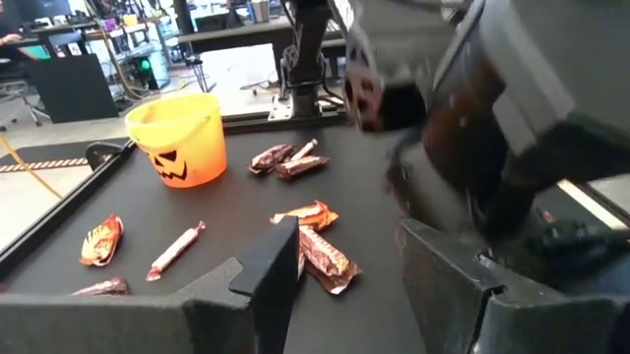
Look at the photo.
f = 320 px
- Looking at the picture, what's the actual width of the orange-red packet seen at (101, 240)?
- Around 3.9 cm, I'd say.
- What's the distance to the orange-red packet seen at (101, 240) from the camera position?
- Roughly 38.9 cm from the viewpoint.
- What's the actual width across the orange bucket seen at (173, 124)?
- About 12.0 cm across.
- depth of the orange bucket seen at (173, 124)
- Maybe 44.8 cm.
